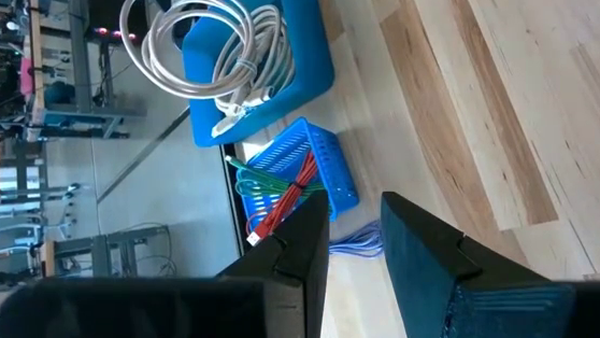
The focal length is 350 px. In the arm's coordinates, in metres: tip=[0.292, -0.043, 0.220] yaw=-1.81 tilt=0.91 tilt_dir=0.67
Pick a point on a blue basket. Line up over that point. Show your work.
Blue basket: at (303, 137)
Going straight down, the gripper lands at: (541, 209)
Error right in the picture: about -0.215 m
Error up in the picture: about 0.079 m
Picture right, in the arm's axes = (cos(yaw), sin(yaw)) = (cos(-1.81), sin(-1.81)) = (-0.237, -0.972)
Picture up, in the arm's axes = (-sin(yaw), cos(yaw)) = (0.972, -0.237)
Move = error right * picture right + error up * picture up = -0.215 * (-0.237, -0.972) + 0.079 * (0.972, -0.237) = (0.128, 0.190) m
Goal = tip + move = (0.292, -0.043) + (0.128, 0.190) = (0.420, 0.147) m
Distance to move = sqrt(0.128^2 + 0.190^2) = 0.229 m
Lined up before moving (within 0.02 m)? 0.229 >= 0.02, so no
